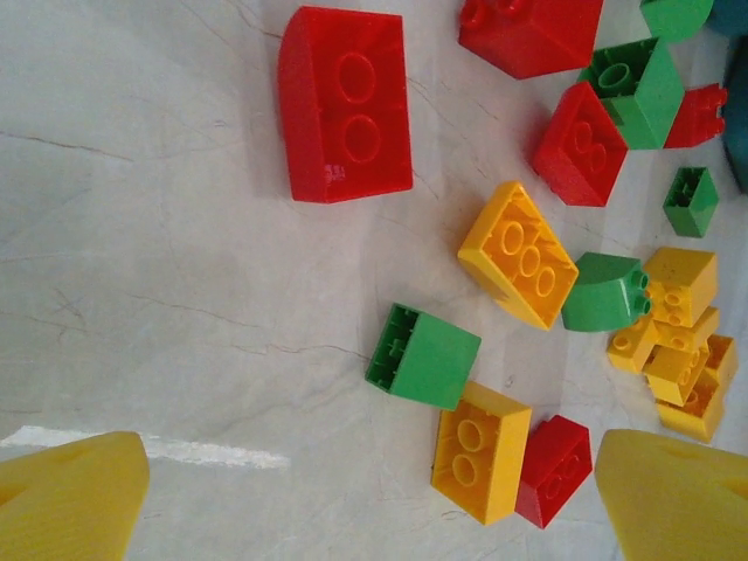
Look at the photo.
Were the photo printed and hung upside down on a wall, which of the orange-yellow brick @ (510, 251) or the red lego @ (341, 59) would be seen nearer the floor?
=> the red lego
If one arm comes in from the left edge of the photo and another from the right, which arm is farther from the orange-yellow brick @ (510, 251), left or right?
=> left
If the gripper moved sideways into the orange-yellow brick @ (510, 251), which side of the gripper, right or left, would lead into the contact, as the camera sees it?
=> right
